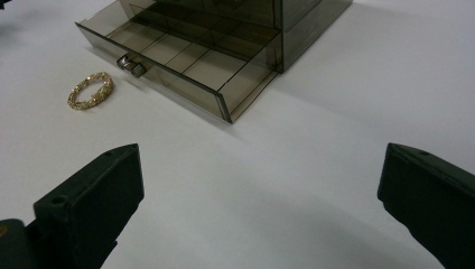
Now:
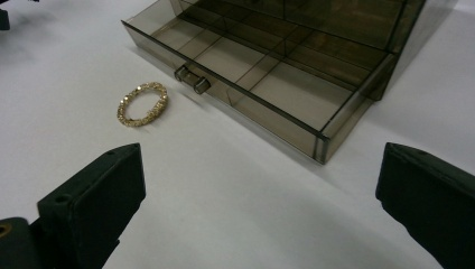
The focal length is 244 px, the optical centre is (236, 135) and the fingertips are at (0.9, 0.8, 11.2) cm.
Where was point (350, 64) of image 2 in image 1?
[257, 44]
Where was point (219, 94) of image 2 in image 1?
[155, 78]
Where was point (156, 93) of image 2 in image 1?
[104, 82]
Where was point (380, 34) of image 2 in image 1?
[269, 15]
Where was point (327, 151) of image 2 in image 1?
[232, 111]
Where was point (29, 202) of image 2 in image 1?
out of view
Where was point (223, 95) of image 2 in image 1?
[157, 78]
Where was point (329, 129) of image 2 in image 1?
[226, 90]
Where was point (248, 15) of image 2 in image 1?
[189, 14]
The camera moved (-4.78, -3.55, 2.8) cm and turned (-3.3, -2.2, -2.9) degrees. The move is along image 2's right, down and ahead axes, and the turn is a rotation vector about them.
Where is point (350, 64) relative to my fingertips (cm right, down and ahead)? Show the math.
In image 1: (257, 44)
Lens distortion: small
Corrected for the turn = (257, 44) rotated by (3.3, 2.2, 2.9) degrees = (272, 29)
Parallax in x = 272 - 350 = -78 px
Pixels from centre = 272 - 236 = 36 px
Depth = (focal length · move right - pixels from centre · move ahead) / parallax = (244 · (-4.78) - 36 · 2.8) / (-78) = (-1166.32 - 100.8) / (-78) = -1267.12 / (-78) = 16.2 cm
Right of the camera = (x - centre x) · depth / focal length = (350 - 236) · 16.2 / 244 = 7.6 cm
Down from the camera = (y - centre y) · depth / focal length = (64 - 135) · 16.2 / 244 = -4.7 cm
From the fingertips = (right, down, depth) - fingertips = (7.6, -4.7, 16.2) - (0.9, 0.8, 11.2) = (6.7, -5.5, 5.0) cm
Between the fingers? no
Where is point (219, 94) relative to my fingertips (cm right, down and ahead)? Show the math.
In image 1: (155, 78)
Lens distortion: small
Corrected for the turn = (155, 78) rotated by (3.3, 2.2, 2.9) degrees = (167, 60)
Parallax in x = 167 - 219 = -52 px
Pixels from centre = 167 - 236 = -69 px
Depth = (focal length · move right - pixels from centre · move ahead) / parallax = (244 · (-4.78) - (-69) · 2.8) / (-52) = (-1166.32 - (-193.2)) / (-52) = -973.12 / (-52) = 18.7 cm
Right of the camera = (x - centre x) · depth / focal length = (219 - 236) · 18.7 / 244 = -1.3 cm
Down from the camera = (y - centre y) · depth / focal length = (94 - 135) · 18.7 / 244 = -3.1 cm
From the fingertips = (right, down, depth) - fingertips = (-1.3, -3.1, 18.7) - (0.9, 0.8, 11.2) = (-2.2, -3.9, 7.5) cm
Between the fingers? no
